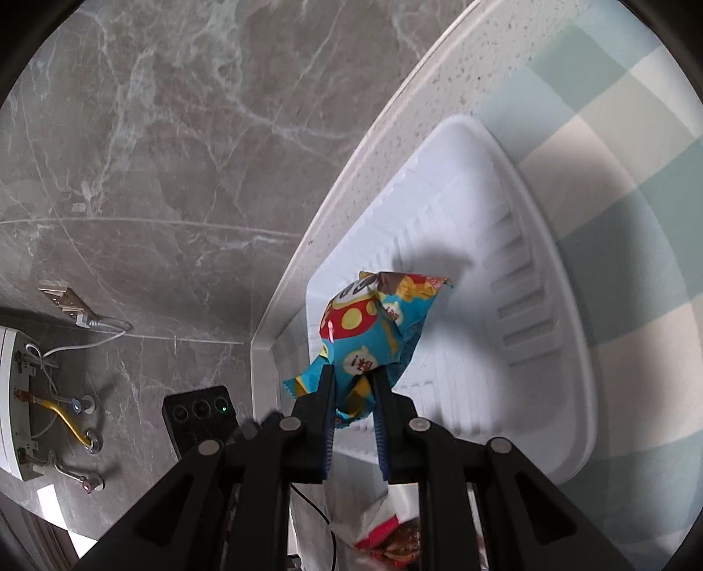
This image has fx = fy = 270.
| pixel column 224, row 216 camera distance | 22.4 centimetres |
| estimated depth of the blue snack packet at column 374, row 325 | 12.1 centimetres |
